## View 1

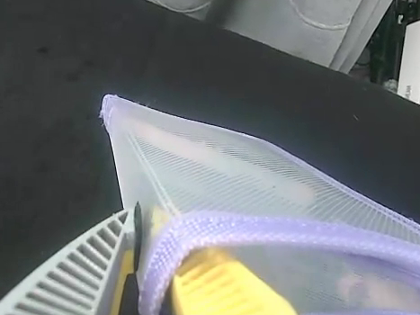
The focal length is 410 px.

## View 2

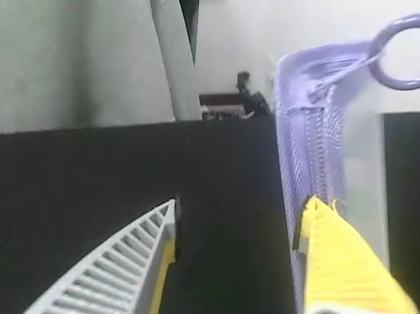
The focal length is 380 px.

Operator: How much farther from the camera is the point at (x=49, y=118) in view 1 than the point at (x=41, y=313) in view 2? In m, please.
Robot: 0.246 m
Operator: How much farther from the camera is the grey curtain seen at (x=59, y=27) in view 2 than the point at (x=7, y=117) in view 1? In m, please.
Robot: 0.261 m
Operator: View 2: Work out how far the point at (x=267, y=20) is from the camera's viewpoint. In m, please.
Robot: 1.474 m
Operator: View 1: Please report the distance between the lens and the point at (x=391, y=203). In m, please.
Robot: 0.375 m
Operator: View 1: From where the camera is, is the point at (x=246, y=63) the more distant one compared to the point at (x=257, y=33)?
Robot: No
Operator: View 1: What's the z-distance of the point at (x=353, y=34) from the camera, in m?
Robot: 0.673 m
